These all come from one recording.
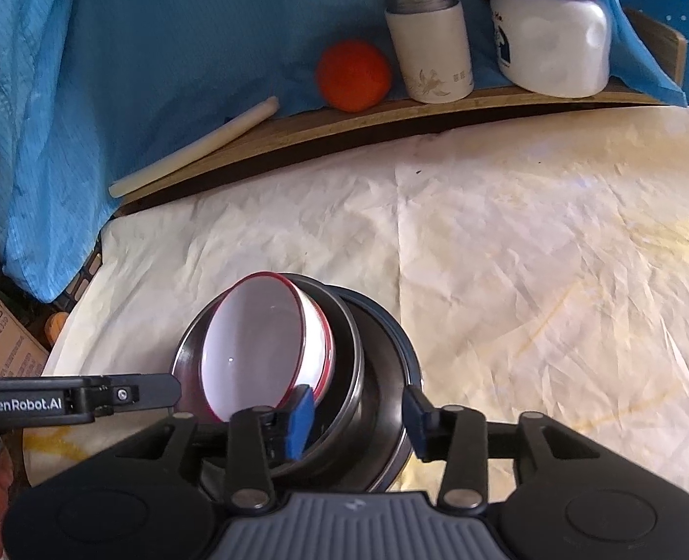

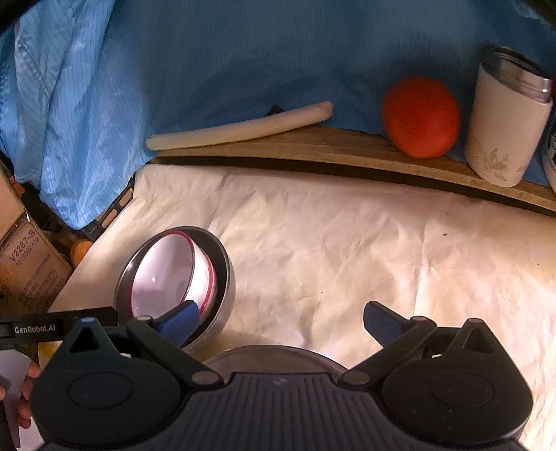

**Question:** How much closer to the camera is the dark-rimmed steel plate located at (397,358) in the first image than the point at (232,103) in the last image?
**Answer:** 7.8 centimeters.

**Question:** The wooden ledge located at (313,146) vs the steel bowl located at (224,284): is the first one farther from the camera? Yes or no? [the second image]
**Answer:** Yes.

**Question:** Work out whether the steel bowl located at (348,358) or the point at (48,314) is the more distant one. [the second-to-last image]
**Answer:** The point at (48,314).

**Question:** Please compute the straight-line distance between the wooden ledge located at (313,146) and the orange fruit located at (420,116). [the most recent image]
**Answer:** 10.7 centimeters.

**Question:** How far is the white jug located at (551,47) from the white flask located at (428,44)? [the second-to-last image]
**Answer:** 10.2 centimeters.

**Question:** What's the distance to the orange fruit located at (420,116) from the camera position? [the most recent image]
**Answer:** 15.8 centimeters.

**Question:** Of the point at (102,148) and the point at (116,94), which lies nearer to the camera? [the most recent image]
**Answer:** The point at (116,94).

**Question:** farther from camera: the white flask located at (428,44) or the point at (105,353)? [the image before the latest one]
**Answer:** The point at (105,353).

